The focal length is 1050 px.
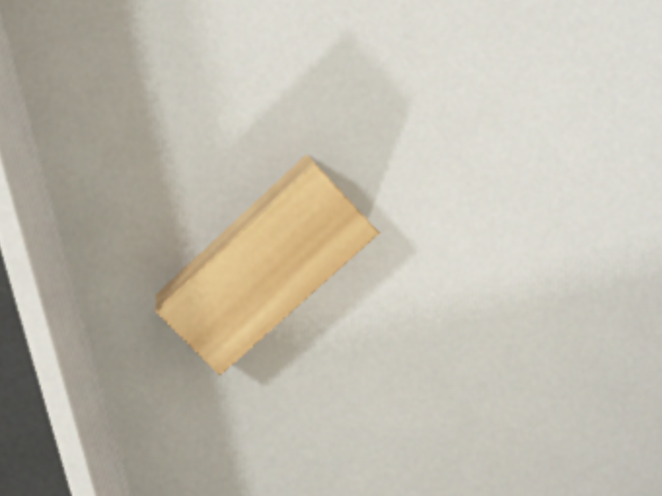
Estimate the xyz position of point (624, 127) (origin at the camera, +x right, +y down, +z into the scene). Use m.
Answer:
(0.053, -0.022, 0.209)

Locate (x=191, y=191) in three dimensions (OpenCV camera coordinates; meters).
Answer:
(-0.026, -0.011, 0.200)

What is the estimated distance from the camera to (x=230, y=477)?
8.39 inches

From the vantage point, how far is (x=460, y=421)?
0.217 metres

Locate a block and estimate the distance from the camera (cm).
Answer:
[263, 265], 19.2 cm

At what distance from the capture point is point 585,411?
0.221 m

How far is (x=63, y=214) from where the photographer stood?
19.7cm

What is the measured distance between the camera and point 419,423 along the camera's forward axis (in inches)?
8.51

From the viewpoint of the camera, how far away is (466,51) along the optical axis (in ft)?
0.662

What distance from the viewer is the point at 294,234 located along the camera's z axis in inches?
7.53

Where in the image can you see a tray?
[518,300]

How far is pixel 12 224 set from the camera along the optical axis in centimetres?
15.8
